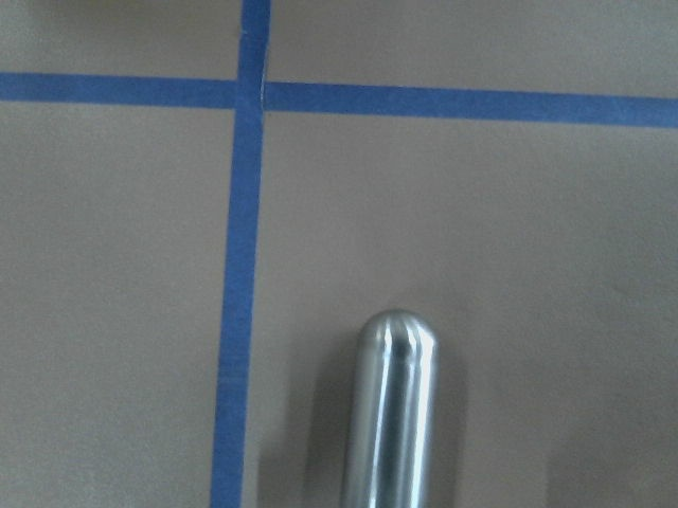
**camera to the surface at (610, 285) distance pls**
approx. 15.4 centimetres

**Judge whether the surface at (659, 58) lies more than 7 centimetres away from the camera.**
yes

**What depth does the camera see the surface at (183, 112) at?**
approx. 16.2 centimetres

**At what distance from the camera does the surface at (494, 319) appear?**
approx. 15.5 centimetres

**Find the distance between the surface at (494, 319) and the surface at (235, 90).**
approx. 11.1 centimetres

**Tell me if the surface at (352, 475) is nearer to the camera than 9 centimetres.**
no

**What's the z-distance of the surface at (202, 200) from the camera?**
approx. 16.0 centimetres

